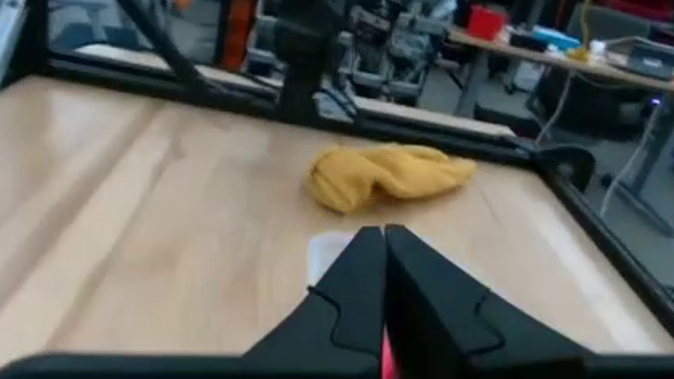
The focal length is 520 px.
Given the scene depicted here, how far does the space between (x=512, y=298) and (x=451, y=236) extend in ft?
0.315

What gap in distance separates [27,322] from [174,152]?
272 mm

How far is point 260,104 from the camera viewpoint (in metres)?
0.707

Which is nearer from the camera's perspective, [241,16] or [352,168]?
[352,168]

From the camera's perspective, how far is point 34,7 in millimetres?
626

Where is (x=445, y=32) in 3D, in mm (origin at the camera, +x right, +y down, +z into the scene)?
(461, -670, 2175)

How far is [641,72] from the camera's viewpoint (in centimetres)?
229.3

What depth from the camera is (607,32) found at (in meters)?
2.786

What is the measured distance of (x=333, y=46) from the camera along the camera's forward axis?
0.686 m

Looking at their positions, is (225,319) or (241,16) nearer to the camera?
(225,319)

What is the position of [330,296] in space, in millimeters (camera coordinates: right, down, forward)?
(-1, 15, 73)

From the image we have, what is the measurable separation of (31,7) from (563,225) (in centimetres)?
71.0

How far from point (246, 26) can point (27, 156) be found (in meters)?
2.099

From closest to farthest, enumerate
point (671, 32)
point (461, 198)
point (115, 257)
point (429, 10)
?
point (115, 257)
point (461, 198)
point (429, 10)
point (671, 32)

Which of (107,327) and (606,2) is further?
(606,2)

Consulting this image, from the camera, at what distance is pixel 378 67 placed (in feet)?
7.443

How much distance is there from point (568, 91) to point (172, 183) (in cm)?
249.7

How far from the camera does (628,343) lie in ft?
1.502

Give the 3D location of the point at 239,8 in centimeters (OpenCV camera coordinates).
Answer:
(-46.9, -87.0, 243.2)

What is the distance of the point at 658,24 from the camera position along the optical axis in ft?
12.535

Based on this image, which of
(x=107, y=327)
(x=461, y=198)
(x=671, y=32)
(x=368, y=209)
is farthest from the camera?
(x=671, y=32)

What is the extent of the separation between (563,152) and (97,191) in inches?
24.38

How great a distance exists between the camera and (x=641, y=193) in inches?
116.75
